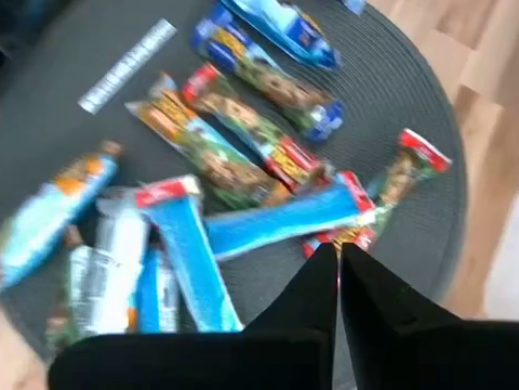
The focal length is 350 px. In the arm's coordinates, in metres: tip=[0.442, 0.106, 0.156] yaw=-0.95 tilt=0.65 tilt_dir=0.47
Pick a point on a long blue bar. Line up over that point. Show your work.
Long blue bar: pixel (275, 221)
Going straight down, the gripper lands at: (291, 280)
Error right in the image ≈ -0.014 m
Error up in the image ≈ 0.039 m
Image right, in the arm's axes = (cos(yaw), sin(yaw)) = (cos(-0.95), sin(-0.95)) = (0.582, -0.813)
Image up, in the arm's axes = (-sin(yaw), cos(yaw)) = (0.813, 0.582)
Move = error right · image right + error up · image up = -0.014 · (0.582, -0.813) + 0.039 · (0.813, 0.582) = (0.024, 0.034) m
New position = tip + move = (0.442, 0.106) + (0.024, 0.034) = (0.466, 0.140) m
Distance to move = √(0.024² + 0.034²) = 0.042 m
Lined up to begin with (within 0.02 m)? 0.042 ≥ 0.02, so no
